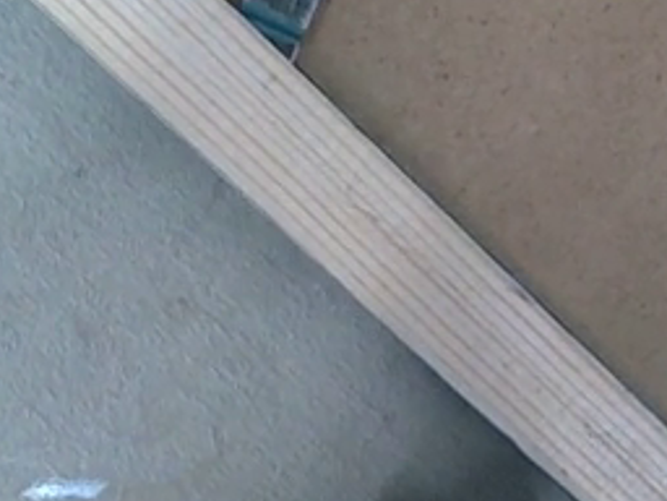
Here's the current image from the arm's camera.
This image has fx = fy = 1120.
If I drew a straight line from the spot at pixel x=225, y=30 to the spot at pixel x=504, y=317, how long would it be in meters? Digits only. 0.047
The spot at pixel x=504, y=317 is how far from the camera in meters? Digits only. 0.137
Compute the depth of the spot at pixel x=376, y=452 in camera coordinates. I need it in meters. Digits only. 0.149
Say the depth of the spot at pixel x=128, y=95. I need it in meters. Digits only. 0.145
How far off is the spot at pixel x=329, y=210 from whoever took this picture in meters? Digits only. 0.135
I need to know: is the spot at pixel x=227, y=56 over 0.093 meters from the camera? Yep.
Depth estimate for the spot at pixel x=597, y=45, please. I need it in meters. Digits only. 0.140
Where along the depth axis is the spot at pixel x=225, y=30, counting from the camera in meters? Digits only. 0.135
